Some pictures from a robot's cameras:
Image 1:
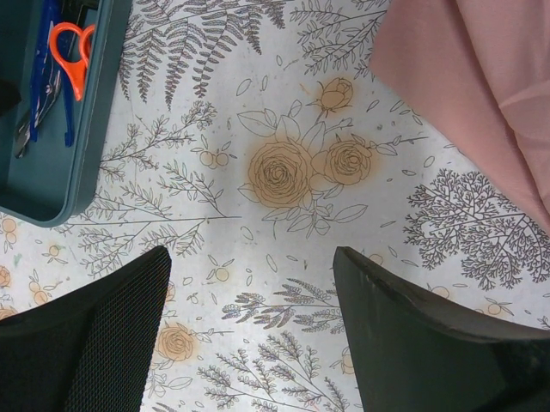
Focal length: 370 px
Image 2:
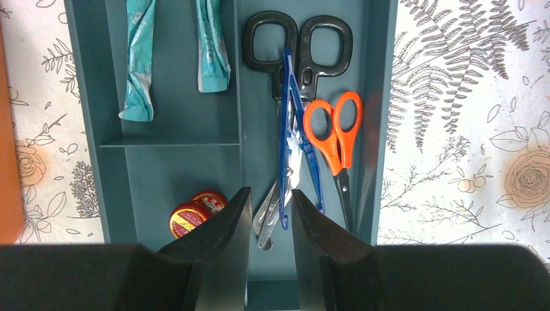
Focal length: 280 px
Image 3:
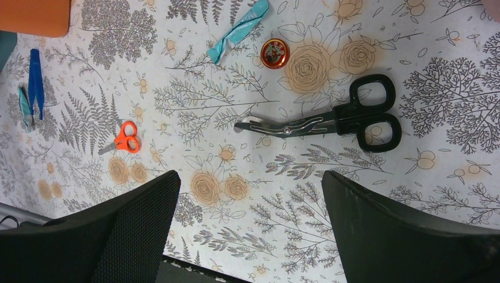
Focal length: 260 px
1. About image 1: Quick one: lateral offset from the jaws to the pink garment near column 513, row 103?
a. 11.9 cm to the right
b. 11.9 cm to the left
a.
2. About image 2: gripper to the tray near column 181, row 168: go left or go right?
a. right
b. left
b.
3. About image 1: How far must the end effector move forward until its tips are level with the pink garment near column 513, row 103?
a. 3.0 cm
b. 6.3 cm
b.
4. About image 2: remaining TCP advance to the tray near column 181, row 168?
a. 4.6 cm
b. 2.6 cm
b.
